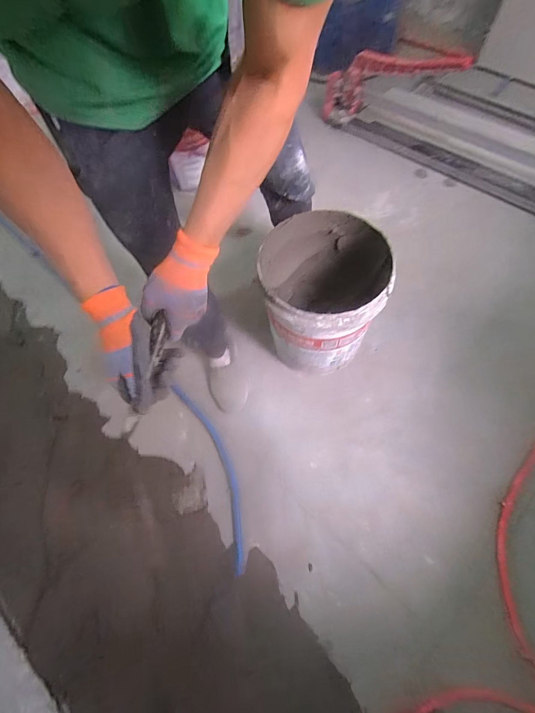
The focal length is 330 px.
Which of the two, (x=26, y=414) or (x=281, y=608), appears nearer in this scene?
(x=281, y=608)

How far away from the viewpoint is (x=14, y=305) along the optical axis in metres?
1.179

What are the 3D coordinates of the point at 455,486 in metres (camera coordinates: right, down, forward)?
(0.464, 0.322, 0.819)

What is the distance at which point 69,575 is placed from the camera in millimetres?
794

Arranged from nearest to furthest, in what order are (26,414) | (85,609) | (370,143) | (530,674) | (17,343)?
(530,674) < (85,609) < (26,414) < (17,343) < (370,143)

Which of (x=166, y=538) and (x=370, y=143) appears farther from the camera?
(x=370, y=143)

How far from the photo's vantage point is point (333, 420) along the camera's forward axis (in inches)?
37.51

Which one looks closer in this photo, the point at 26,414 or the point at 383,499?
the point at 383,499

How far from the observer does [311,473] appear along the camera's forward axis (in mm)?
882

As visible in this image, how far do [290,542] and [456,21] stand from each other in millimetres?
2194

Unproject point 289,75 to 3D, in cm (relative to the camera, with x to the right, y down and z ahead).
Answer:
(2.1, -26.8, 31.6)

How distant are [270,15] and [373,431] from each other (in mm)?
854

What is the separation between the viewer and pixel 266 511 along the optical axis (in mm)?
845

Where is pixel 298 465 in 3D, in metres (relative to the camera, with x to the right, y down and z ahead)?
(0.084, 0.294, 0.893)

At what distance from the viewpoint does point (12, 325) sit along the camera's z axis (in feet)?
3.747

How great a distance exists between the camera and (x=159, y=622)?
2.449 ft

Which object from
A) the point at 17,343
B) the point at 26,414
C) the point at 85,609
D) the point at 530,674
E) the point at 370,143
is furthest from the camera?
the point at 370,143

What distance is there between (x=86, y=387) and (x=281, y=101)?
38.35 inches

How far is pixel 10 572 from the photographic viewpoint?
83.3 centimetres

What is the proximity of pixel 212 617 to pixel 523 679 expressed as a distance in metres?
0.629

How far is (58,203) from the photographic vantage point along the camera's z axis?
0.354m

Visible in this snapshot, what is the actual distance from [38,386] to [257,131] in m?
1.039

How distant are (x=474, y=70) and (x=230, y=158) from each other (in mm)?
1824
